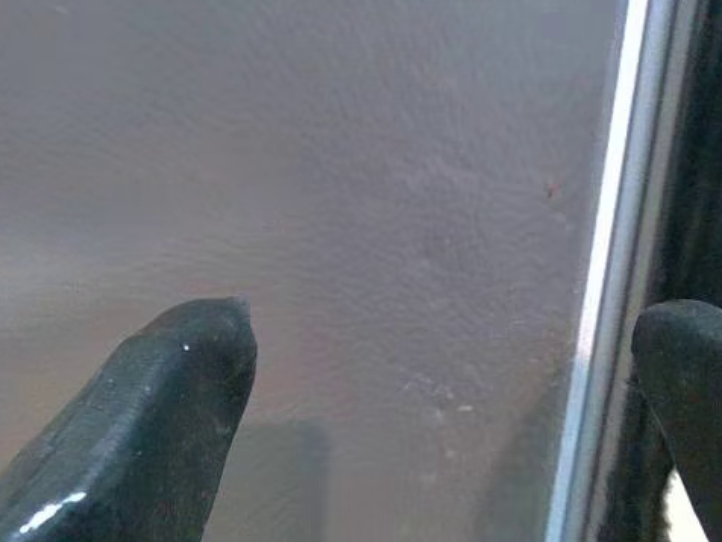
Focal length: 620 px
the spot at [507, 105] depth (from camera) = 12 centimetres
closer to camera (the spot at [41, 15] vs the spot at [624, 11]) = the spot at [624, 11]
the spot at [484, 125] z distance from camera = 12 centimetres
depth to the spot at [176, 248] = 16 centimetres
